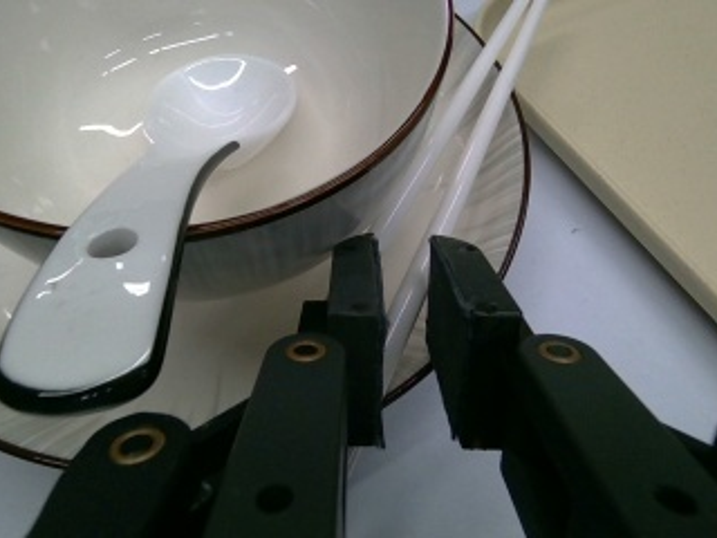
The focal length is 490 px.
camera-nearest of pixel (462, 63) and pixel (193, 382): pixel (193, 382)
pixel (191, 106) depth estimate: 168 millimetres
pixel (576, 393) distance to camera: 62 millimetres
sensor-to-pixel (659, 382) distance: 139 millimetres
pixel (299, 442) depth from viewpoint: 55 millimetres
